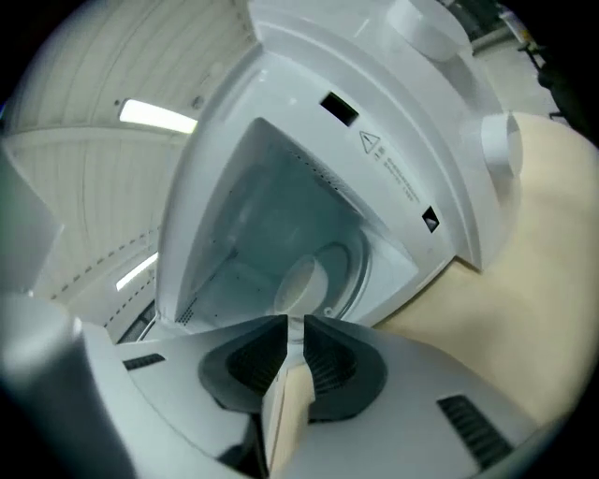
What's the depth of the bowl at pixel (301, 283) in this frame? Answer in a sentence.
The depth is 7.3 in.
What's the depth of the spot at pixel (289, 367) in this frame? Answer in a sentence.
The depth is 9.4 in.
What's the depth of the spot at pixel (262, 201) in this frame? Answer in a sentence.
The depth is 13.4 in.
What's the depth of the spot at pixel (388, 265) in this frame? Answer in a sentence.
The depth is 6.0 in.
What's the depth of the spot at pixel (328, 160) in this frame? Answer in a sentence.
The depth is 3.3 in.
What's the depth of the spot at pixel (322, 208) in this frame? Answer in a sentence.
The depth is 13.6 in.
Assess if the spot at pixel (258, 188) is at a larger distance from the camera than the spot at pixel (408, 260). Write 1 for yes and 0 for no.
1
How far is the spot at pixel (322, 208) from the spot at pixel (388, 265)? Answer in a sentence.
That's roughly 9.1 in.
